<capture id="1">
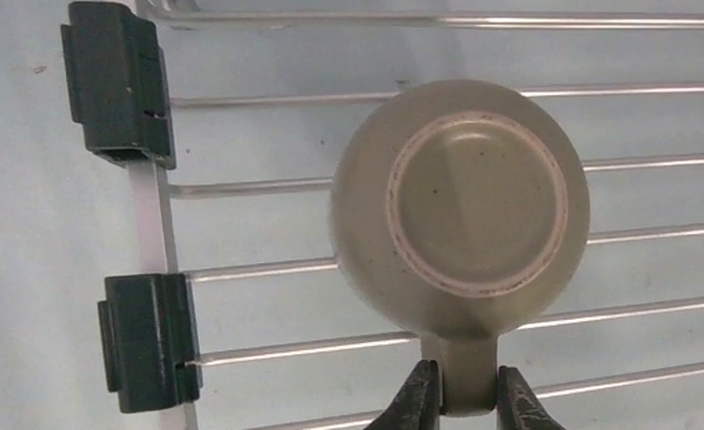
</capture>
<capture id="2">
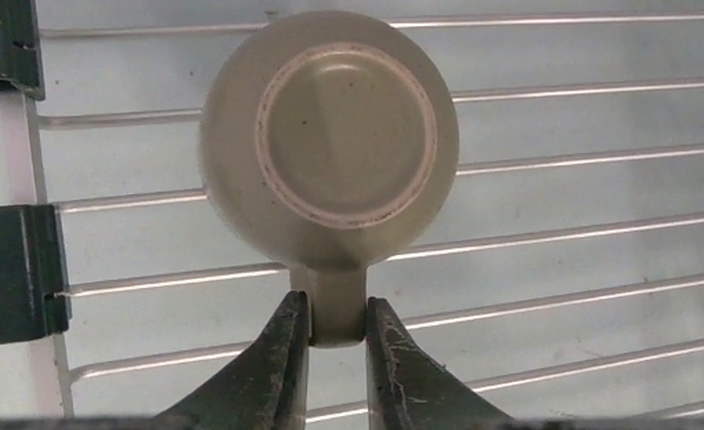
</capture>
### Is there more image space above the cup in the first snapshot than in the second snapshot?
yes

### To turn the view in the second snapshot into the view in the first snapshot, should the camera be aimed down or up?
up

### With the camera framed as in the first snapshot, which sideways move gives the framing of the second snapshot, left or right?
right

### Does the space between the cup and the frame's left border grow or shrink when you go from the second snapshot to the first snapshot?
grow

